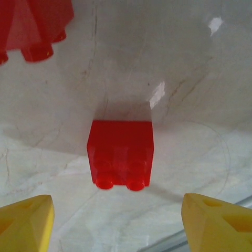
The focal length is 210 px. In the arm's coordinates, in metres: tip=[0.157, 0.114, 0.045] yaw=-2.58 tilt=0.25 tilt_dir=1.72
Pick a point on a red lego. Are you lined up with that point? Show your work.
Red lego: pixel (120, 155)
Going straight down, the gripper lands at: (119, 175)
Gap right in the picture ≈ 0.000 m
Gap up in the picture ≈ 0.014 m
Picture right, in the arm's axes = (cos(yaw), sin(yaw)) = (cos(-2.58), sin(-2.58)) = (-0.846, -0.533)
Picture up, in the arm's axes = (-sin(yaw), cos(yaw)) = (0.533, -0.846)
Move = gap right * picture right + gap up * picture up = 0.000 * (-0.846, -0.533) + 0.014 * (0.533, -0.846) = (0.007, -0.012) m
Target = tip + move = (0.157, 0.114) + (0.007, -0.012) = (0.164, 0.102) m
Length of the move = sqrt(0.007^2 + (-0.012)^2) = 0.014 m
Lined up (within 0.02 m)? 0.014 < 0.02, so yes
